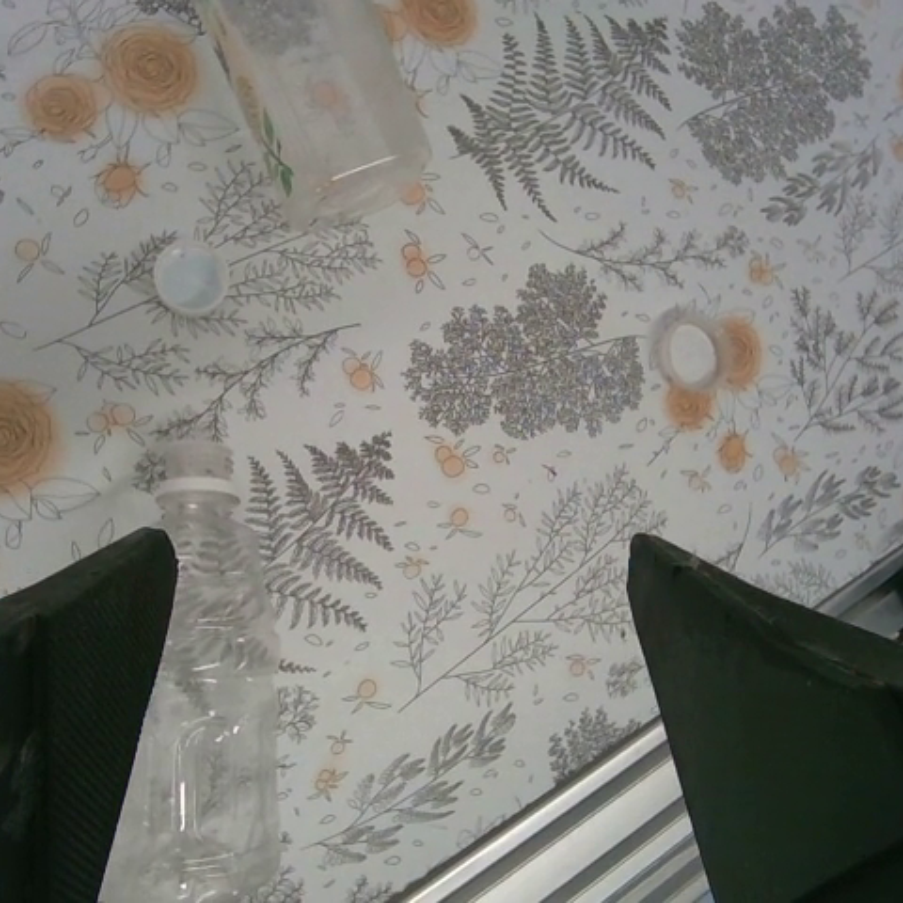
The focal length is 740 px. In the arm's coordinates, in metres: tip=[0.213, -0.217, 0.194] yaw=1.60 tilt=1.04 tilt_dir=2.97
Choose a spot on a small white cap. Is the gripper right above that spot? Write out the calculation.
Small white cap: at (187, 273)
Spot straight below the gripper: (269, 549)
Gap right in the image ≈ -0.041 m
Gap up in the image ≈ 0.115 m
Image right, in the arm's axes = (cos(yaw), sin(yaw)) = (cos(1.60), sin(1.60)) = (-0.029, 1.000)
Image up, in the arm's axes = (-sin(yaw), cos(yaw)) = (-1.000, -0.029)
Move = gap right × image right + gap up × image up = -0.041 × (-0.029, 1.000) + 0.115 × (-1.000, -0.029) = (-0.114, -0.044) m
Target = tip + move = (0.213, -0.217) + (-0.114, -0.044) = (0.099, -0.261) m
Distance to move = √((-0.114)² + (-0.044)²) = 0.122 m
Lined up (within 0.02 m)? 0.122 ≥ 0.02, so no
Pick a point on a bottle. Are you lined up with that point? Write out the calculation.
Bottle: at (300, 70)
Spot straight below the gripper: (269, 549)
Gap right in the image ≈ -0.001 m
Gap up in the image ≈ 0.190 m
Image right, in the arm's axes = (cos(yaw), sin(yaw)) = (cos(1.60), sin(1.60)) = (-0.029, 1.000)
Image up, in the arm's axes = (-sin(yaw), cos(yaw)) = (-1.000, -0.029)
Move = gap right × image right + gap up × image up = -0.001 × (-0.029, 1.000) + 0.190 × (-1.000, -0.029) = (-0.190, -0.007) m
Target = tip + move = (0.213, -0.217) + (-0.190, -0.007) = (0.023, -0.224) m
Distance to move = √((-0.190)² + (-0.007)²) = 0.190 m
Lined up (within 0.02 m)? 0.190 ≥ 0.02, so no
